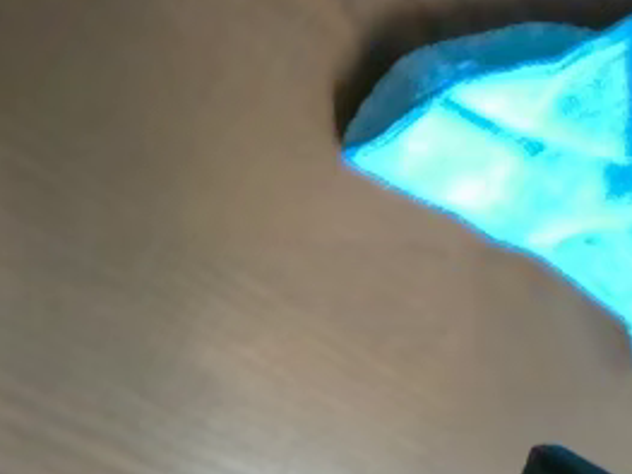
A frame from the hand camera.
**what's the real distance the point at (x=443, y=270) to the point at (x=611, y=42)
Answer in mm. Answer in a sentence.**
Taking depth into account, the point at (x=443, y=270) and the point at (x=611, y=42) are 97mm apart.

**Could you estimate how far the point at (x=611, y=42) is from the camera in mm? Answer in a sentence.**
The distance between the camera and the point at (x=611, y=42) comes out to 266mm.

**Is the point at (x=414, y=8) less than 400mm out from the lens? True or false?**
True.

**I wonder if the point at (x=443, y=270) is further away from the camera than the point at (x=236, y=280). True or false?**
True.

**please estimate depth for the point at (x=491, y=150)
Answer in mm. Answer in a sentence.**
In this image, the depth of the point at (x=491, y=150) is roughly 263mm.

